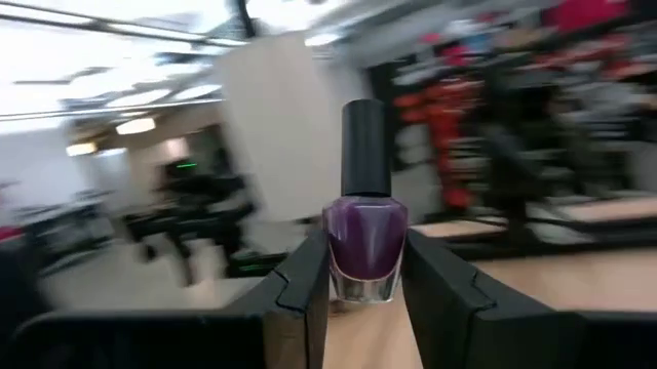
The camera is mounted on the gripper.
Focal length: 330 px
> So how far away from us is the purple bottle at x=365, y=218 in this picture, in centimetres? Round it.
Somewhere near 9 centimetres.
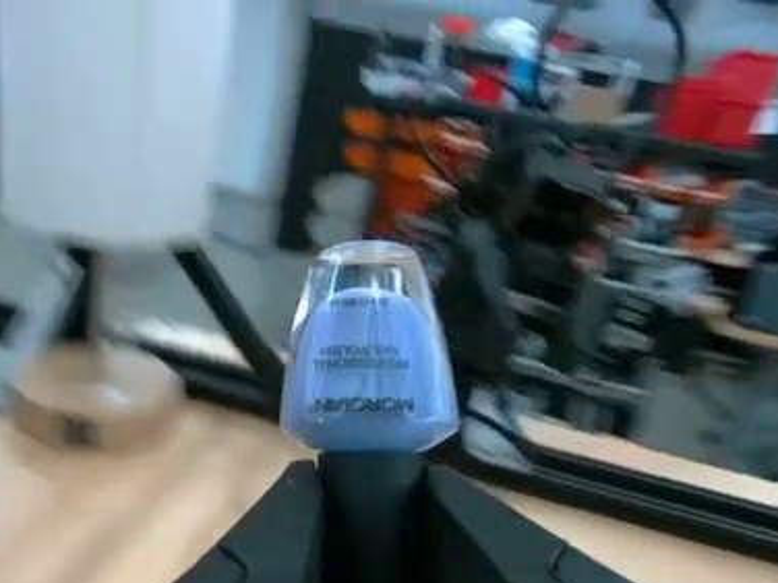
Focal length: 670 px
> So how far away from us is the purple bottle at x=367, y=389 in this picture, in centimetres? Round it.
Somewhere near 9 centimetres.
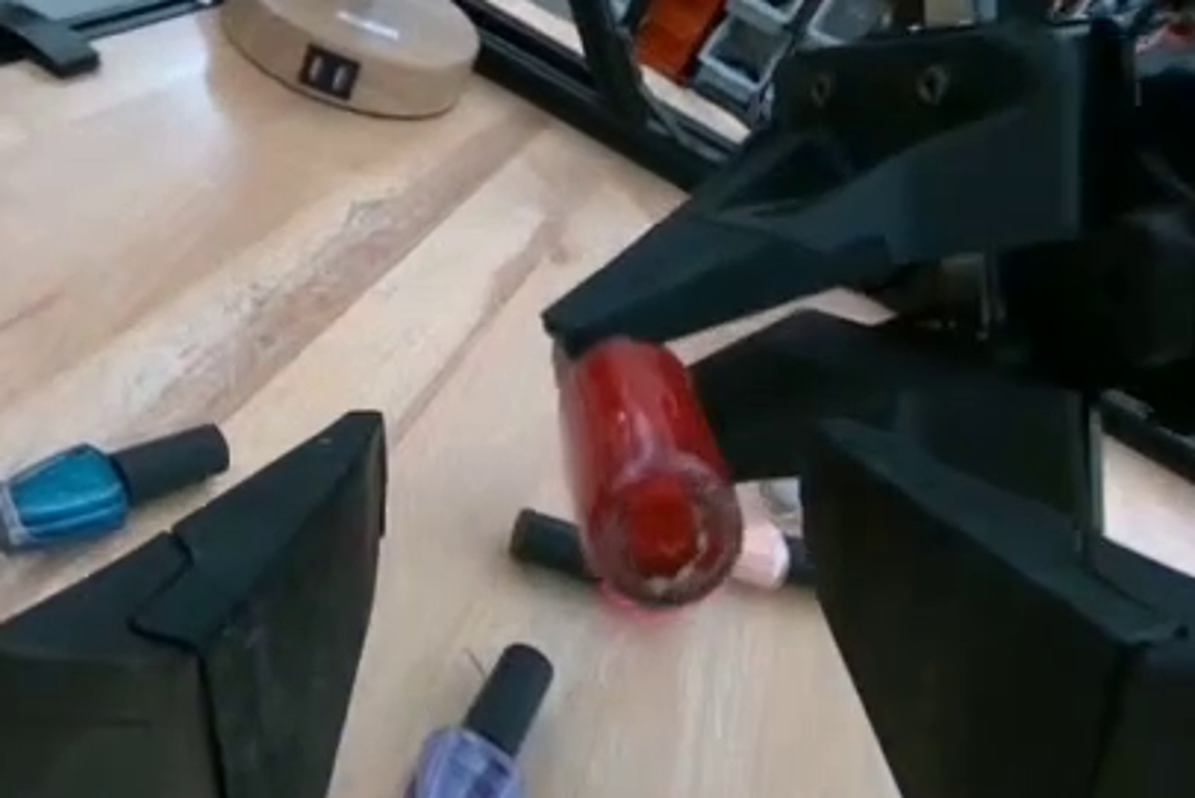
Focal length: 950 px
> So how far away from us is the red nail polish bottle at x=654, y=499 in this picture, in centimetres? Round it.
Somewhere near 10 centimetres.
